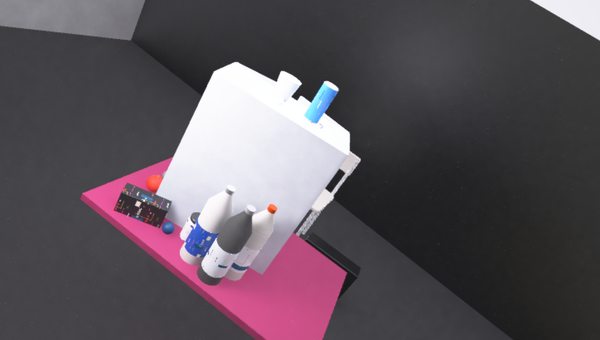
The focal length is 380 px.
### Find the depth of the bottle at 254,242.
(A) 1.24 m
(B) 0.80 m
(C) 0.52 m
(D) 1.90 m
A

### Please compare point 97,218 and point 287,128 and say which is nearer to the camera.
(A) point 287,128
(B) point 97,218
A

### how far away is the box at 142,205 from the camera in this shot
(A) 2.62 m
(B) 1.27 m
B

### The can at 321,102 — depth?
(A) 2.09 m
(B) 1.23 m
B

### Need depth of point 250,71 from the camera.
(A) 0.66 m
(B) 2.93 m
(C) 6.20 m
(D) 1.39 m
D

